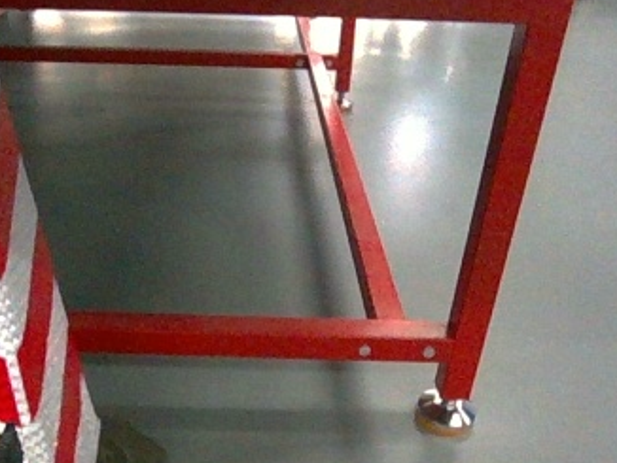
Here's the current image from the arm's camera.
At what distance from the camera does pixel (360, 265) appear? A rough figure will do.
1.08 m.
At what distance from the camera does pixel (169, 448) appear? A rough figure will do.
0.90 m.
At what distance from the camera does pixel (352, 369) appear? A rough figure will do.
1.08 m.
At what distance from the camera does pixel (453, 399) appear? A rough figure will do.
0.97 m.
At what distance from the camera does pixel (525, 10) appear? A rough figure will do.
0.75 m.
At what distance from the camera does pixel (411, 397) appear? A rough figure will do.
1.03 m.
